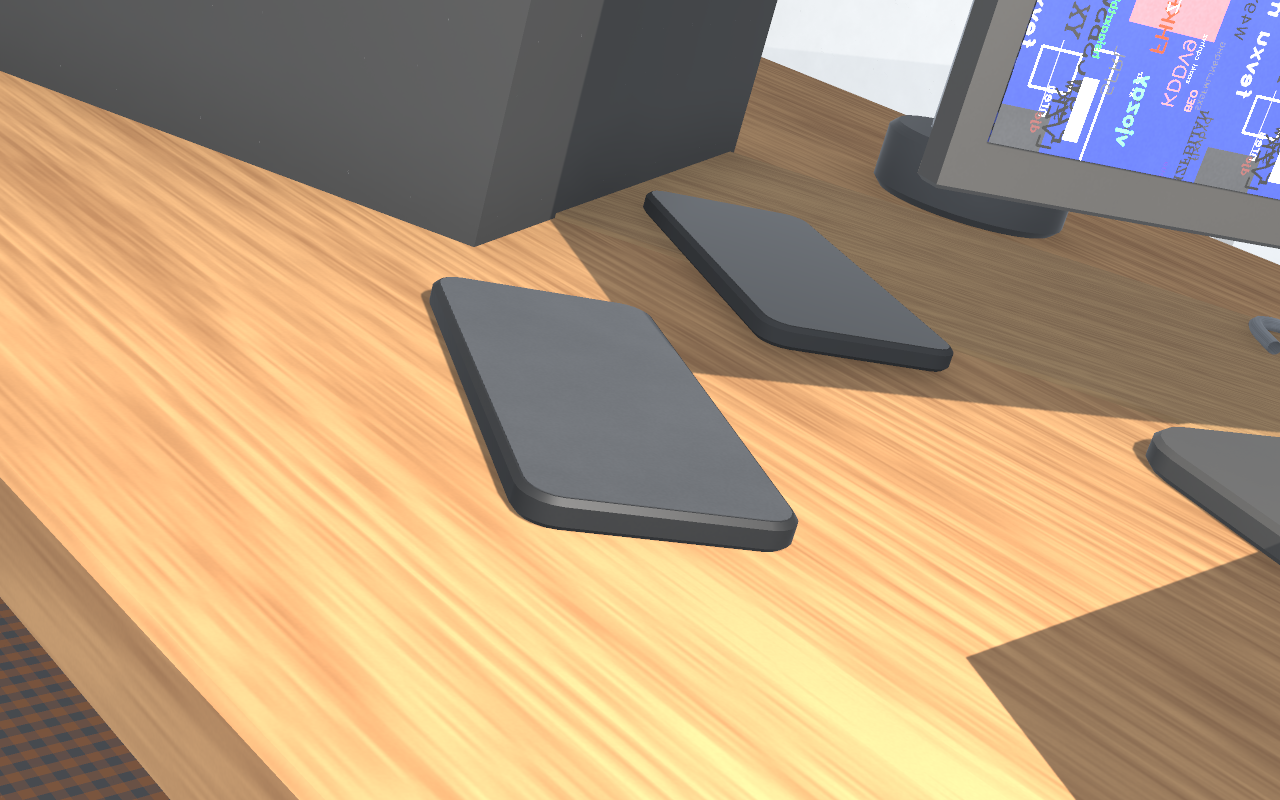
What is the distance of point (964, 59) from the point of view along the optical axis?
0.327 metres

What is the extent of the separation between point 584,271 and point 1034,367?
16.8cm

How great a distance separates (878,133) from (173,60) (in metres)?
0.537

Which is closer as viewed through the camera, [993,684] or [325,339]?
[993,684]

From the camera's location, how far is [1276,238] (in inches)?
14.73

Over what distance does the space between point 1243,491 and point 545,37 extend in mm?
266

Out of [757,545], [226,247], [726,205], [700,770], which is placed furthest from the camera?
[726,205]

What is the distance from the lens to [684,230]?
58.5cm

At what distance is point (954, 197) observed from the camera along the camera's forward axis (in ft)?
2.556

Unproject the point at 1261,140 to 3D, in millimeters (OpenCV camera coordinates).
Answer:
(144, -60, 359)

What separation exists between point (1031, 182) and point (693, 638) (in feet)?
0.408

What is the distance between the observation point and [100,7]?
557mm

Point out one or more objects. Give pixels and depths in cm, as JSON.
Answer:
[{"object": "phone", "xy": [795, 284], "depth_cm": 55.3}]

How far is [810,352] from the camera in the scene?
510 mm

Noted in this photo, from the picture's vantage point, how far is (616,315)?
473 millimetres

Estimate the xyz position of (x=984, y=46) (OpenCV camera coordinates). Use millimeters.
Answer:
(71, -73, 321)

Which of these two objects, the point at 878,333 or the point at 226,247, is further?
the point at 878,333

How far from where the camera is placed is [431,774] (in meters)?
0.252
